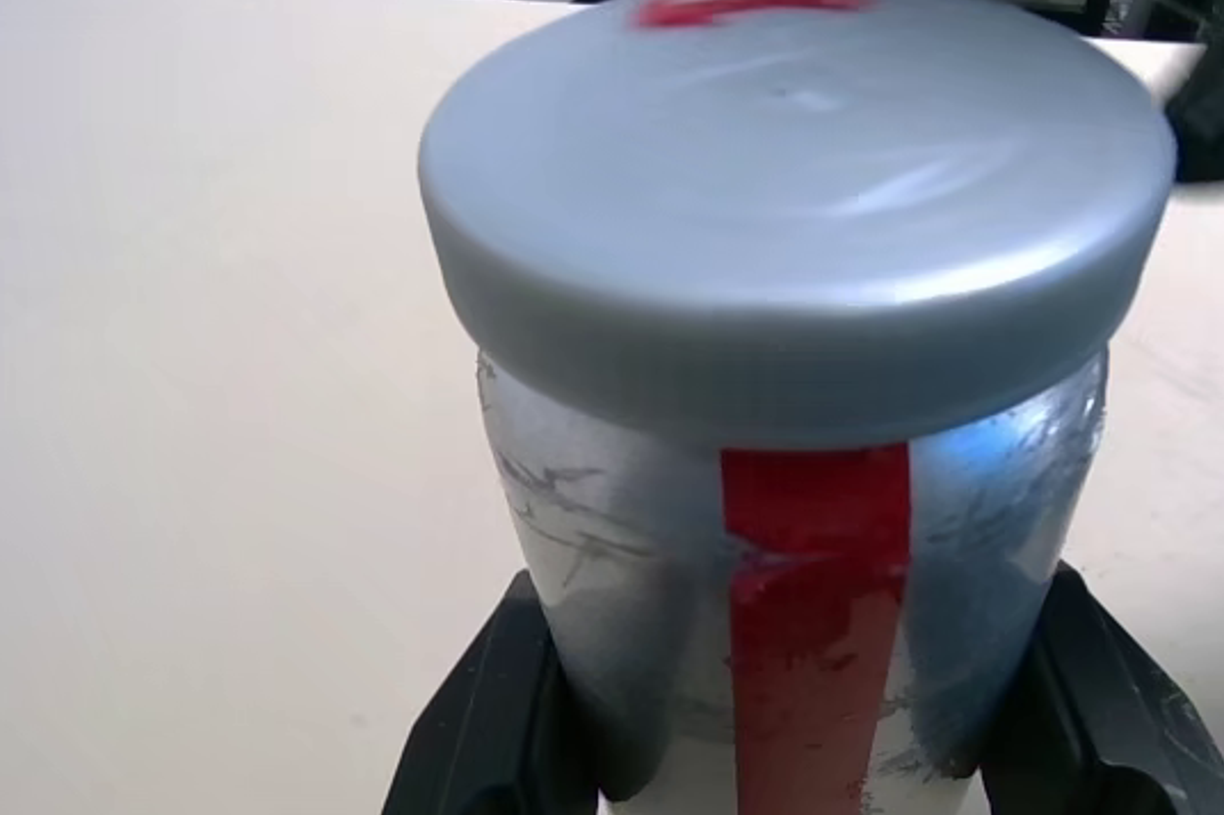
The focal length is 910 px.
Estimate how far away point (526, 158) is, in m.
0.069
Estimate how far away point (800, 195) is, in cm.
6.5
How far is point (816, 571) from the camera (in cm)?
7.4
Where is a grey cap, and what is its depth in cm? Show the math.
Pixel: (761, 215)
Edge pixels: (428, 213), (1161, 213)
Apparent span = 1161 - 428 = 733 px
Actual span ~ 5.4 cm
Distance = focal length * actual span / apparent span = 910 * 5.4 / 733 = 6.7 cm
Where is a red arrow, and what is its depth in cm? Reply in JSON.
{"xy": [670, 17], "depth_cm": 8.5}
